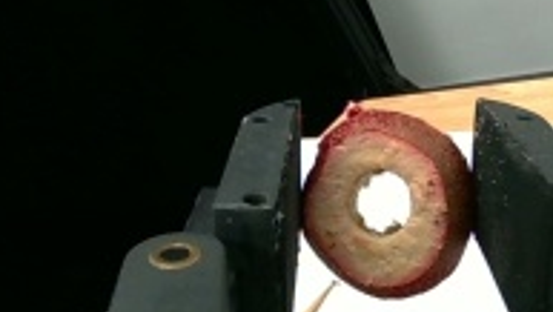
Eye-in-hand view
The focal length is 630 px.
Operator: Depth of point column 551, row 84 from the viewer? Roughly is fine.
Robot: 0.5 meters
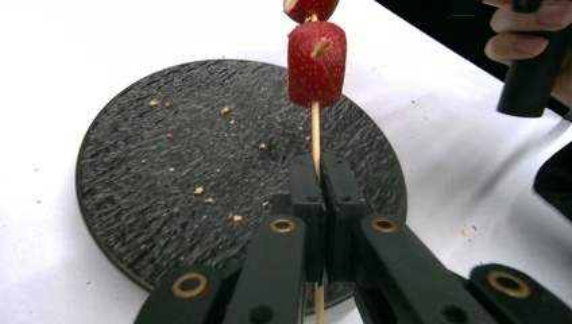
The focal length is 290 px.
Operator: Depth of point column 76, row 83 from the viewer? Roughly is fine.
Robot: 0.2 meters
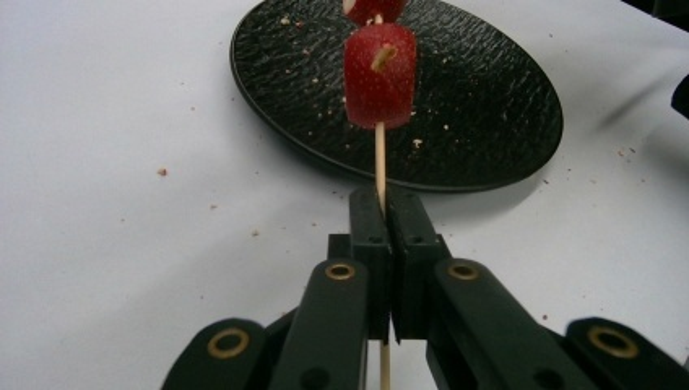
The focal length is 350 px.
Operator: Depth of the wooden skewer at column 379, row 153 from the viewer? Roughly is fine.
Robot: 0.1 meters
